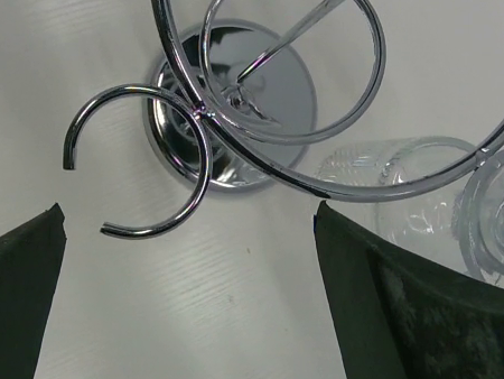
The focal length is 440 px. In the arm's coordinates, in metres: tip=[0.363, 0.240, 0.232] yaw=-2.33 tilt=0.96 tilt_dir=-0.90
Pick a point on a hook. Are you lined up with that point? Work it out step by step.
Hook: at (100, 100)
Where the gripper would land, going straight down: (148, 206)
Error right in the picture ≈ -0.039 m
Error up in the picture ≈ 0.086 m
Picture right, in the arm's axes = (cos(yaw), sin(yaw)) = (cos(-2.33), sin(-2.33)) = (-0.688, -0.725)
Picture up, in the arm's axes = (-sin(yaw), cos(yaw)) = (0.725, -0.688)
Move = error right × picture right + error up × picture up = -0.039 × (-0.688, -0.725) + 0.086 × (0.725, -0.688) = (0.089, -0.031) m
Goal = tip + move = (0.363, 0.240) + (0.089, -0.031) = (0.452, 0.209) m
Length of the move = √(0.089² + (-0.031)²) = 0.094 m
Lined up (within 0.02 m)? 0.094 ≥ 0.02, so no
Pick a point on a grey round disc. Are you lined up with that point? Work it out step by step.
Grey round disc: at (282, 92)
Where the gripper would land, going straight down: (148, 206)
Error right in the picture ≈ 0.109 m
Error up in the picture ≈ 0.093 m
Picture right, in the arm's axes = (cos(yaw), sin(yaw)) = (cos(-2.33), sin(-2.33)) = (-0.688, -0.725)
Picture up, in the arm's axes = (-sin(yaw), cos(yaw)) = (0.725, -0.688)
Move = error right × picture right + error up × picture up = 0.109 × (-0.688, -0.725) + 0.093 × (0.725, -0.688) = (-0.008, -0.143) m
Goal = tip + move = (0.363, 0.240) + (-0.008, -0.143) = (0.355, 0.097) m
Length of the move = √((-0.008)² + (-0.143)²) = 0.143 m
Lined up (within 0.02 m)? 0.143 ≥ 0.02, so no
